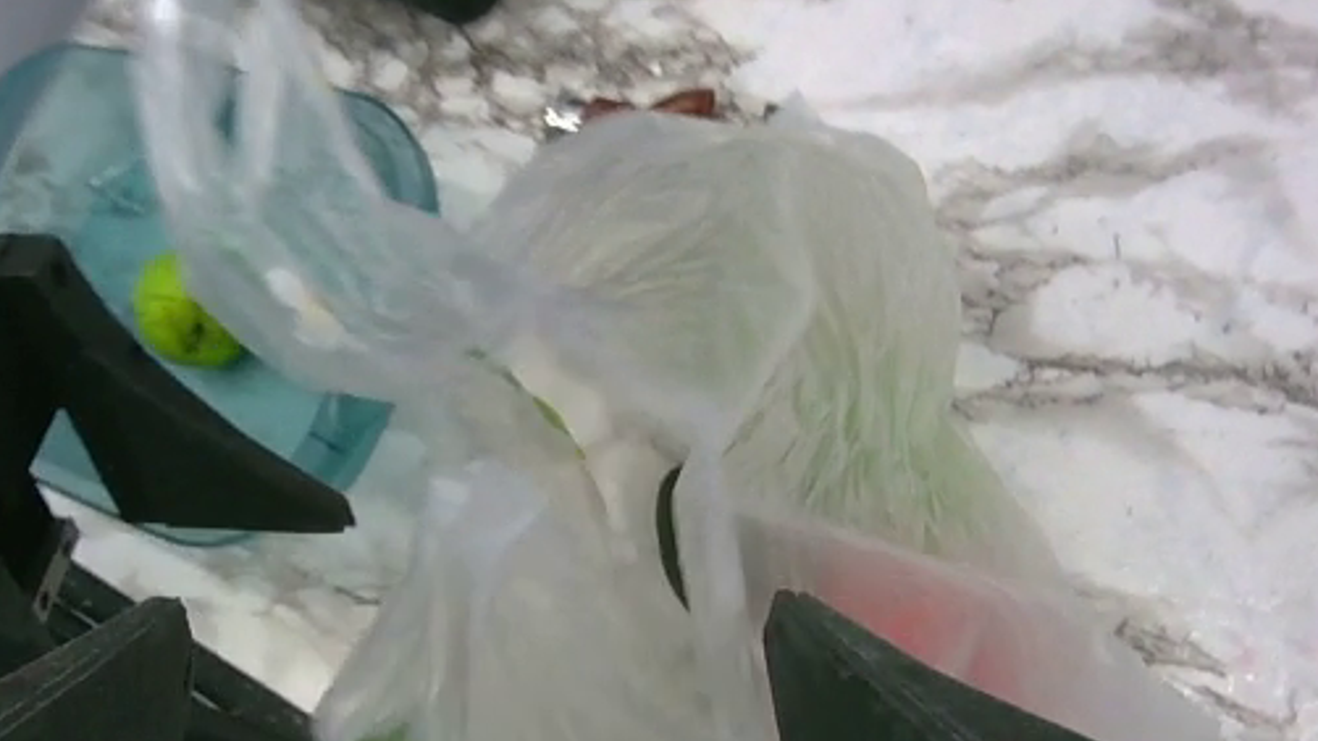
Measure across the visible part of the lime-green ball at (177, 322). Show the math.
True size ≈ 6.4 cm
Edges: (142, 273), (209, 367)
Size in pixels = √((209 − 142)² + (367 − 273)²) = 115 px
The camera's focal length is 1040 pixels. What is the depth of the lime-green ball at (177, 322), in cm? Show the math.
Distance = focal length × true size / size in pixels = 1040 × 6.4 / 115 = 57.9 cm
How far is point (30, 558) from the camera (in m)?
0.304
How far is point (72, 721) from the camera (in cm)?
10.8
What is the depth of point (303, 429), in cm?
59.8
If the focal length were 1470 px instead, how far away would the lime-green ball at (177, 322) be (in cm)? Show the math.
Distance = focal length × true size / size in pixels = 1470 × 6.4 / 115 = 81.8 cm
